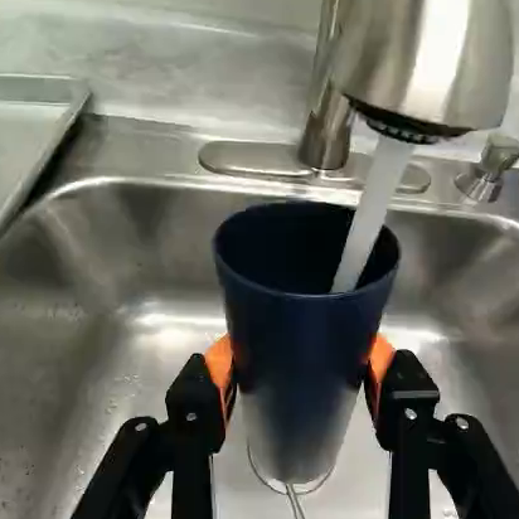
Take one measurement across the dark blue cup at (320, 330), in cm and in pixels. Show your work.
True size ≈ 13.8 cm
Edges: (297, 203), (341, 441)
Size in pixels = √((341 − 297)² + (441 − 203)²) = 242 px
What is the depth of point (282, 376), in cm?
12.5
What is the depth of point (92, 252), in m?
0.309
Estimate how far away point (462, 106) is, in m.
0.076
